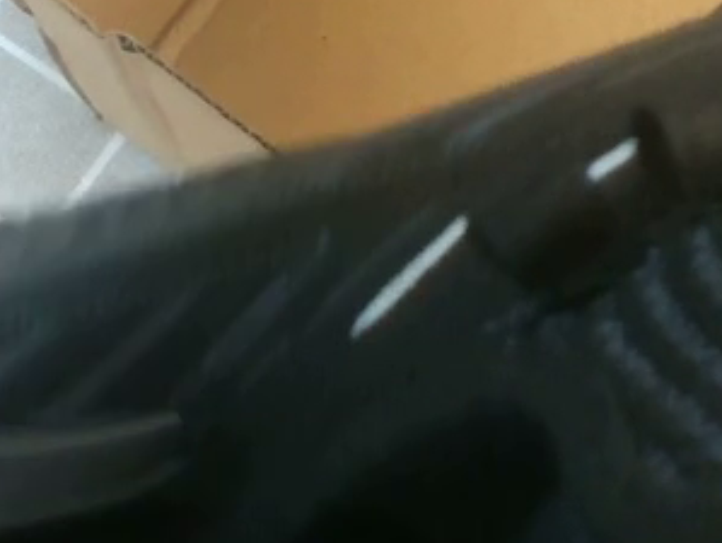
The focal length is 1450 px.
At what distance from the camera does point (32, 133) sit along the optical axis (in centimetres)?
37.7

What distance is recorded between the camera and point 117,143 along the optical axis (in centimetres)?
37.6

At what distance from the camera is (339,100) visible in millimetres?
374

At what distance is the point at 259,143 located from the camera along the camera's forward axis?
0.822 feet

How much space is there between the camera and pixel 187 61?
1.238ft

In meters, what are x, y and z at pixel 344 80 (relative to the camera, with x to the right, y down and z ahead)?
(-0.004, -0.049, 0.375)

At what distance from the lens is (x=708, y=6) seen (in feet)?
1.235

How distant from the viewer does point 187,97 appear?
0.258 m

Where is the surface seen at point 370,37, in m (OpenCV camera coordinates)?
(0.002, -0.061, 0.377)

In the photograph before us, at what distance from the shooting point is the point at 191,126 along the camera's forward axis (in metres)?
0.281

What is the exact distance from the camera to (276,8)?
0.379m
